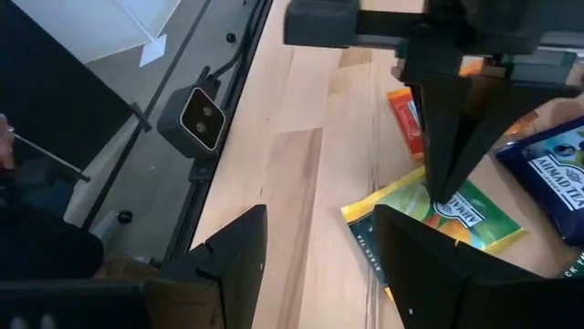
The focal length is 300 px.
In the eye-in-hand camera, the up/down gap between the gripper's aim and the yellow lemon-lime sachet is 1.1 in down.
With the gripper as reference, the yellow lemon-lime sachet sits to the right.
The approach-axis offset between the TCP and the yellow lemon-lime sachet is 1.7 in.
